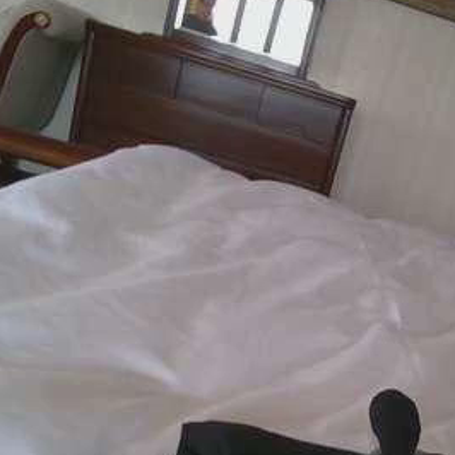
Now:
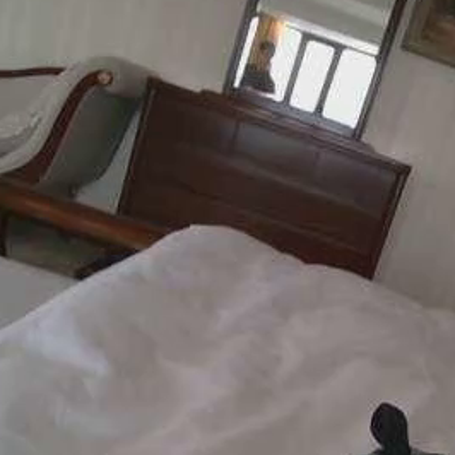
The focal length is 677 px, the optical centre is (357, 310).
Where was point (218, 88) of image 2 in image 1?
[158, 30]
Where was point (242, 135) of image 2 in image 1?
[186, 76]
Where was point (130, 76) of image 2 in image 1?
[68, 18]
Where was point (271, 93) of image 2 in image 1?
[213, 35]
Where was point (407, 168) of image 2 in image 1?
[353, 102]
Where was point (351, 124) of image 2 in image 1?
[296, 62]
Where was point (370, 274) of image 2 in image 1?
hidden
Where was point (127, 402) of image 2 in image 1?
[89, 254]
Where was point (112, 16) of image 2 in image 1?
out of view
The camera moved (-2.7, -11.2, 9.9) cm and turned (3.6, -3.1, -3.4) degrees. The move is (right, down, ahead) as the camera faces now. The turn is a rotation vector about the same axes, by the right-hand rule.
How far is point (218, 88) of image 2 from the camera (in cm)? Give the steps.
In image 1: (158, 30)
Lens distortion: small
With the camera's turn undone = (158, 30) rotated by (-3.6, 3.1, 3.4) degrees = (216, 72)
Parallax in y = 72 - 88 = -16 px
Pixels from centre = 72 - 310 = -238 px
Depth = (focal length * move down - pixels from centre * move ahead) / parallax = (677 * (-11.2) - (-238) * 9.9) / (-16) = (-7582.4 - (-2356.2)) / (-16) = -5226.2 / (-16) = 326.6 cm
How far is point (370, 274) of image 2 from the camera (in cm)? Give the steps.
In image 1: hidden, so can't triangulate
Estimated depth ≈ 306.5 cm
